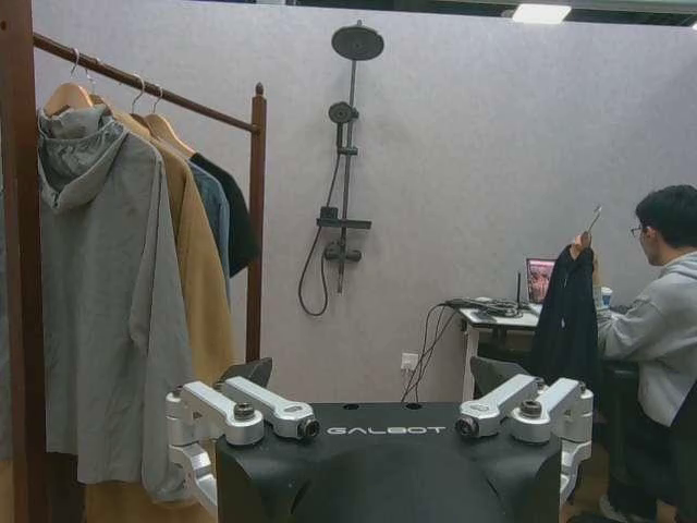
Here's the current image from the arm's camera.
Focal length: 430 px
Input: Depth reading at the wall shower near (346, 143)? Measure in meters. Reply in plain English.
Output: Seen from the camera, the wall shower near (346, 143) lies at a depth of 2.15 m.
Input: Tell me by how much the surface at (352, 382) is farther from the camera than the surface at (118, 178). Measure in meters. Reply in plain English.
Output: The depth offset of the surface at (352, 382) relative to the surface at (118, 178) is 1.56 m.
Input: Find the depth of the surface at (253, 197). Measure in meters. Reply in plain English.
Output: The z-distance from the camera to the surface at (253, 197) is 1.38 m.
